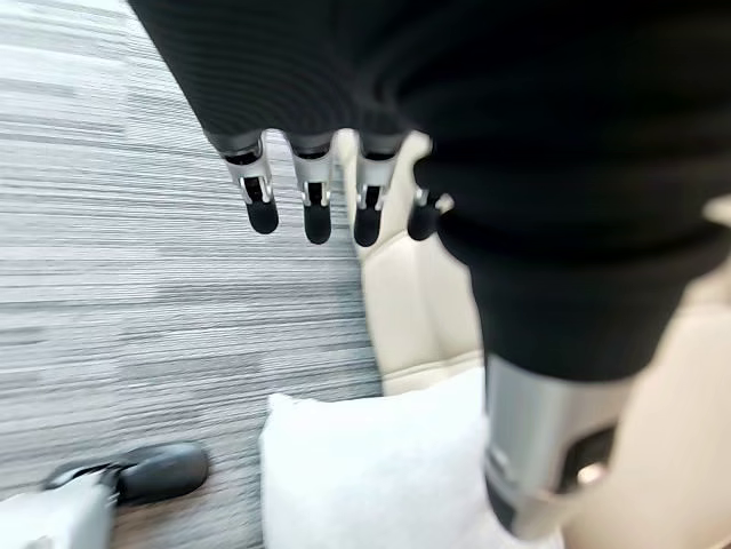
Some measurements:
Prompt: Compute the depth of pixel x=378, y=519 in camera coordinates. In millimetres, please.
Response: roughly 302 millimetres

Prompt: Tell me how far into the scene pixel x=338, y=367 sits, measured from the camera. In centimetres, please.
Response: roughly 59.3 centimetres

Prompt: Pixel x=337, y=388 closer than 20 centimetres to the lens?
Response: no

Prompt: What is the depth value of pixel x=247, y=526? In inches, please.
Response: roughly 19.0 inches

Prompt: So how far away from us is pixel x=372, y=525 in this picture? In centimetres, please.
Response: roughly 30.4 centimetres

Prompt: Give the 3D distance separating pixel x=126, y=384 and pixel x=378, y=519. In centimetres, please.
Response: roughly 39.2 centimetres

